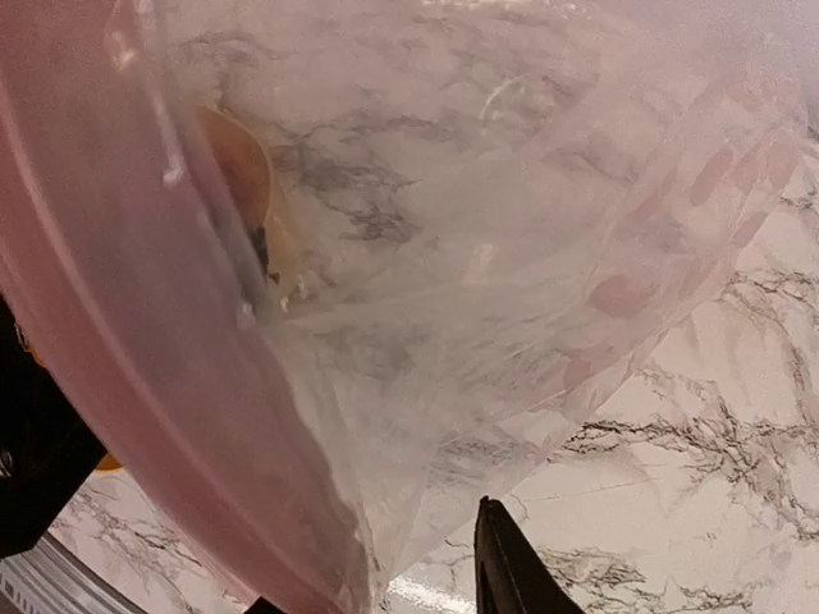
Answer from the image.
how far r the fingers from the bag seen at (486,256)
Approximately 24.9 cm.
